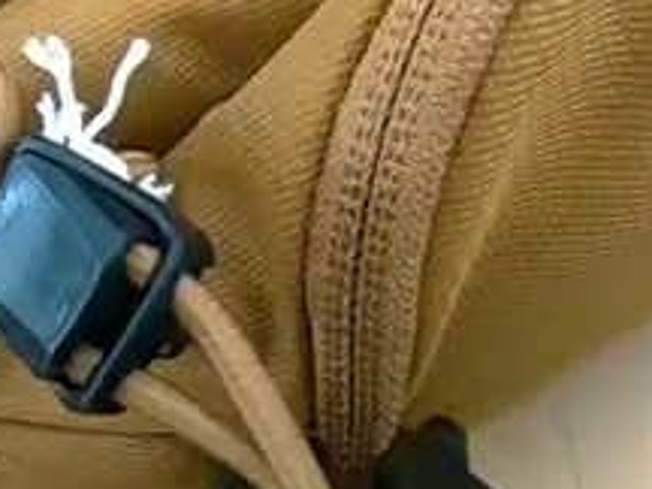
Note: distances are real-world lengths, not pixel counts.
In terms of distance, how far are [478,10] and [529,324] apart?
4.0cm

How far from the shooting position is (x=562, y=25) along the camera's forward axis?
0.094 meters

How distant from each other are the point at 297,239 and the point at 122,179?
0.058ft

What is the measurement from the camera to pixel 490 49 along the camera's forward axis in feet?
0.300

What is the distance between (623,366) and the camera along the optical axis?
0.144 m

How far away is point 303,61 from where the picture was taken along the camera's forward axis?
0.097m

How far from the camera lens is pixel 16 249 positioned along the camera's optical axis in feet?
0.302

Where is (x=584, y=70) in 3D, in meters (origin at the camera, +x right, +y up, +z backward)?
(0.025, 0.017, -0.097)

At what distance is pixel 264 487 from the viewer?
0.082 metres

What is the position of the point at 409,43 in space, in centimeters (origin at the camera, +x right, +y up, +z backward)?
(0.7, 1.8, -9.2)

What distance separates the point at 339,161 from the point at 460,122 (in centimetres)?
1.2

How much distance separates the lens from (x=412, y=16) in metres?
0.092

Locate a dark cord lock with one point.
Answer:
[61,279]

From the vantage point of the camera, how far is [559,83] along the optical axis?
0.097m

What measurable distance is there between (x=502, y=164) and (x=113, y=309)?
4.0 cm
